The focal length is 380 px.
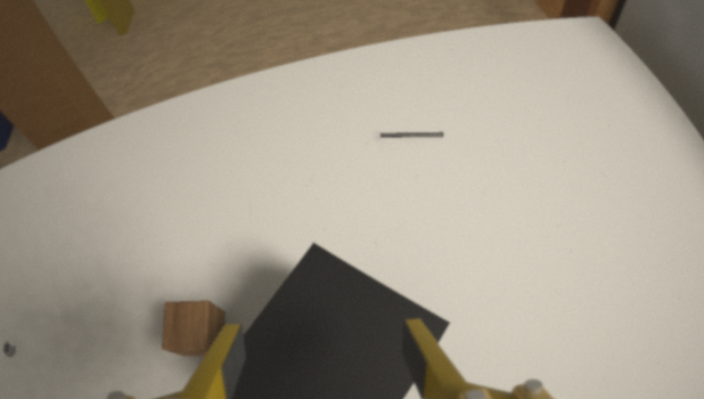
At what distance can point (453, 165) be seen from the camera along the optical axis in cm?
29.7

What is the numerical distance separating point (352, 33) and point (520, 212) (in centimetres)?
173.6

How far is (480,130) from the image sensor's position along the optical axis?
313 mm

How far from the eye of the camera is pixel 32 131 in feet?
3.680

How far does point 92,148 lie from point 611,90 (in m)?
0.560

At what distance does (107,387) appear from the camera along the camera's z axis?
218mm

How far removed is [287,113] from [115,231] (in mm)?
188

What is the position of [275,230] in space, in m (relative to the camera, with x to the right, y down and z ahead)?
(-0.057, 0.023, 0.277)

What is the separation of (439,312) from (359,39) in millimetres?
1746

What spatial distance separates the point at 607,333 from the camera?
22.0 centimetres

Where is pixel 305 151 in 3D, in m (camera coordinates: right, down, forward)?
(-0.038, -0.040, 0.312)

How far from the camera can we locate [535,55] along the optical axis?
362 millimetres

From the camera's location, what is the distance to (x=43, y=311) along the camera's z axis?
24.7 centimetres

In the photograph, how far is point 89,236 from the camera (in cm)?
28.3
